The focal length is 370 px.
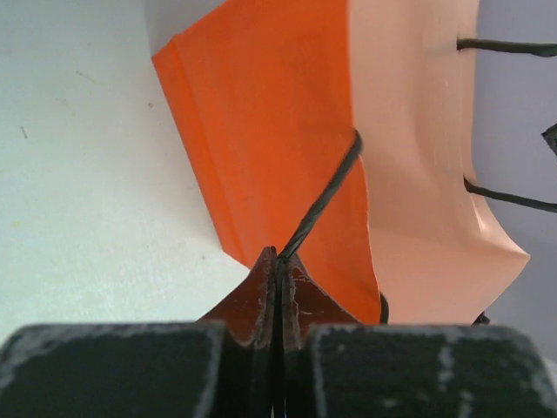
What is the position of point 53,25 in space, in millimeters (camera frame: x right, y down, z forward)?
(-183, -149, 304)

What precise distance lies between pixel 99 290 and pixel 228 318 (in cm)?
31.4

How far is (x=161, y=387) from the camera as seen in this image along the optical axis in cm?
3.0

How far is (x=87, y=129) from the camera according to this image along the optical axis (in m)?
0.327

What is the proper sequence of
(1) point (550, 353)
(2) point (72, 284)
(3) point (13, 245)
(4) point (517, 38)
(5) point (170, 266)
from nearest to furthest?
(3) point (13, 245)
(2) point (72, 284)
(5) point (170, 266)
(4) point (517, 38)
(1) point (550, 353)

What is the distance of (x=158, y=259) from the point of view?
377 mm

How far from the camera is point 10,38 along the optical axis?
290 millimetres

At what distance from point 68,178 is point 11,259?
7.8 cm

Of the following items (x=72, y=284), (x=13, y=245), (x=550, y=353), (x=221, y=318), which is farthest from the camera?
(x=550, y=353)

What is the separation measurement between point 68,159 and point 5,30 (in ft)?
0.342

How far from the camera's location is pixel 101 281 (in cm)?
34.7

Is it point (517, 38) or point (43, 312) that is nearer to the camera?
point (43, 312)

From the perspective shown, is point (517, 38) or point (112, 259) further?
point (517, 38)

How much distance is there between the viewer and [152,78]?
1.160 feet

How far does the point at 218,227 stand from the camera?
394 mm

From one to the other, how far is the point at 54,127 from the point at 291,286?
0.980 feet

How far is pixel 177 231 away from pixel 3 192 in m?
0.148

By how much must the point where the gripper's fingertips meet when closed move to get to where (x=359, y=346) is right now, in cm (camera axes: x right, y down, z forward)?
(0.6, -0.6, -11.7)

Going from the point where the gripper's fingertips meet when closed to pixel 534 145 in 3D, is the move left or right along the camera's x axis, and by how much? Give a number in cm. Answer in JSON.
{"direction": "right", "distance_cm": 43.8}

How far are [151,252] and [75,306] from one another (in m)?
0.080

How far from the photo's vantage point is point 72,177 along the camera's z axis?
324mm

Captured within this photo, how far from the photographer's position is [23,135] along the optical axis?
30.1cm

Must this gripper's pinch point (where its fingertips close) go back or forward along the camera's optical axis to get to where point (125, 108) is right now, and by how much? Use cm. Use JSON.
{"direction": "forward", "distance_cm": 19.3}

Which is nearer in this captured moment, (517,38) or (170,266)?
(170,266)

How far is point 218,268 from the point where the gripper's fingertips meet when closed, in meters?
0.279

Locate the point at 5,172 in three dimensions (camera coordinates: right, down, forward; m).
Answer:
(-0.217, -0.029, 0.297)

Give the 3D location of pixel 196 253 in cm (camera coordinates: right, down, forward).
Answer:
(-8.7, 4.8, 39.9)
